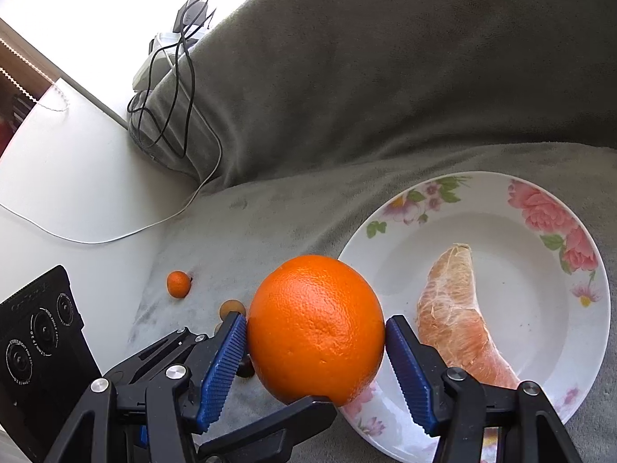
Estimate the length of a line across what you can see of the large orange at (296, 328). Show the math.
Actual size ≈ 5.7 cm
Opposite edges: (248, 326), (384, 333)
Apparent size = √((384 − 248)² + (333 − 326)²) = 136 px
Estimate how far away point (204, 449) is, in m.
0.072
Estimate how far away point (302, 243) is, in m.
0.257
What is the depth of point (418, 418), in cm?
6.8
